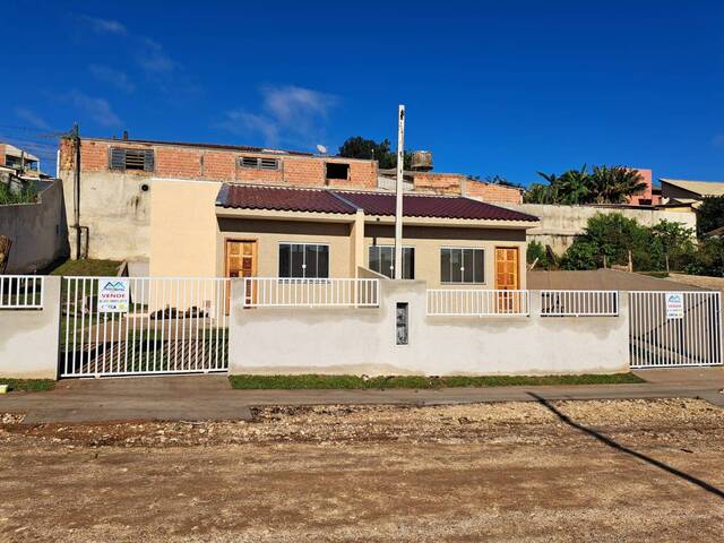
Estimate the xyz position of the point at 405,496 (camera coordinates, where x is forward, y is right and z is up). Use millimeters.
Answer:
(4934, 409, -2109)

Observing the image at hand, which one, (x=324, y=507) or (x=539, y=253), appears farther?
(x=539, y=253)

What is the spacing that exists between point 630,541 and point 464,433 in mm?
3097

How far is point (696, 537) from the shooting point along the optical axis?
425 cm

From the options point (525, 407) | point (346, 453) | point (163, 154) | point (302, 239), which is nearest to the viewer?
point (346, 453)

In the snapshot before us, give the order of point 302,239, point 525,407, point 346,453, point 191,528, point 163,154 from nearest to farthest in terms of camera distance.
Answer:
point 191,528 → point 346,453 → point 525,407 → point 302,239 → point 163,154

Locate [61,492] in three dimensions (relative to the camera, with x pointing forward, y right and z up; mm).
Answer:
(4734, -2707, -1993)

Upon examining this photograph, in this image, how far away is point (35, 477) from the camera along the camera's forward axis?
5.09m

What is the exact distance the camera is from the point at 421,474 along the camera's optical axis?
18.1 ft

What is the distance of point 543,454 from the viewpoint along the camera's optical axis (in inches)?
249

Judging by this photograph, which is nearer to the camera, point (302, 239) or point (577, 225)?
point (302, 239)

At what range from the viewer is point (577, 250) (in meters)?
27.4

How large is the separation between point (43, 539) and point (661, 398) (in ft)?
31.8

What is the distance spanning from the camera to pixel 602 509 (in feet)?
15.6

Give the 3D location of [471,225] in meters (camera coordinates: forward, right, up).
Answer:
(16.08, 3.34, 1.40)

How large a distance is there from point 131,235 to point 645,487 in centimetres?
2534

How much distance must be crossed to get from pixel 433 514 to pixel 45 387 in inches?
281

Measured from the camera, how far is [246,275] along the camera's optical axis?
49.0ft

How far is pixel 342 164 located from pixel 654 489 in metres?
23.8

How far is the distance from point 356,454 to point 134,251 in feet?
75.7

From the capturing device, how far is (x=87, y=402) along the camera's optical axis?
798 centimetres

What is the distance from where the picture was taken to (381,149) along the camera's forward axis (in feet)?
202

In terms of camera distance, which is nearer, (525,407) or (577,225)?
(525,407)
